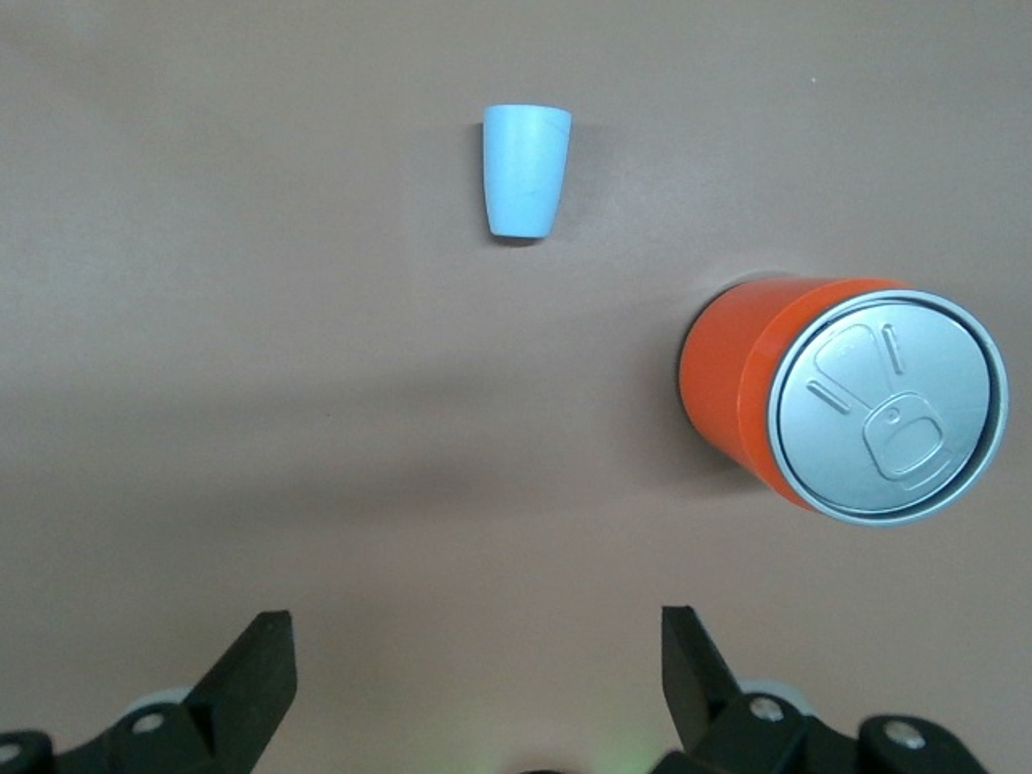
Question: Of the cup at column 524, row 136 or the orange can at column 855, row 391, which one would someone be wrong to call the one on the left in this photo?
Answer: The orange can.

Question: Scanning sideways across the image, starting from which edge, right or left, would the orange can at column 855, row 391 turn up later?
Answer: Left.

